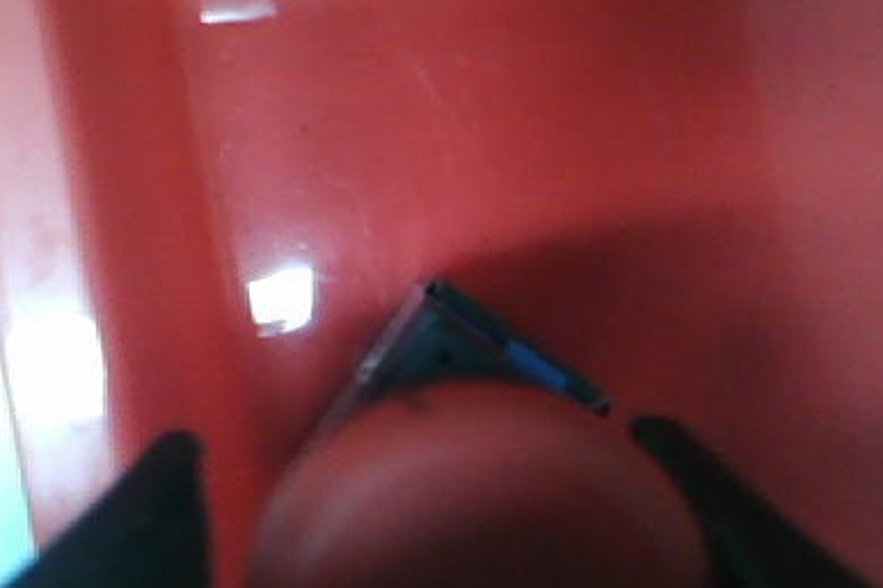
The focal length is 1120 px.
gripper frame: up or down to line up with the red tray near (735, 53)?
up
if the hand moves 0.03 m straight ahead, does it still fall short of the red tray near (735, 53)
yes
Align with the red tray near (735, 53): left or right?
right
